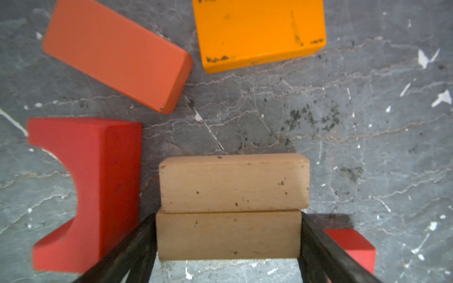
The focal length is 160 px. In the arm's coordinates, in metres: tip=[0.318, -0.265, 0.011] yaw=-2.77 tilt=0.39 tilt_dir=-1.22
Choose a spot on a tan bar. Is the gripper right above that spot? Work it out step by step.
Tan bar: pixel (233, 235)
Where the gripper would land: (224, 225)
Offset right in the image ~ 0.005 m
Offset up in the image ~ 0.004 m
Image right, in the arm's axes = (cos(yaw), sin(yaw)) = (cos(-2.77), sin(-2.77)) = (-0.932, -0.363)
Image up, in the arm's axes = (-sin(yaw), cos(yaw)) = (0.363, -0.932)
Move = offset right * image right + offset up * image up = 0.005 * (-0.932, -0.363) + 0.004 * (0.363, -0.932) = (-0.003, -0.006) m
New position = tip + move = (0.318, -0.265) + (-0.003, -0.006) = (0.315, -0.271) m
Length of the move = sqrt((-0.003)**2 + (-0.006)**2) = 0.007 m
Lined up (within 0.02 m)? 0.007 < 0.02, so yes
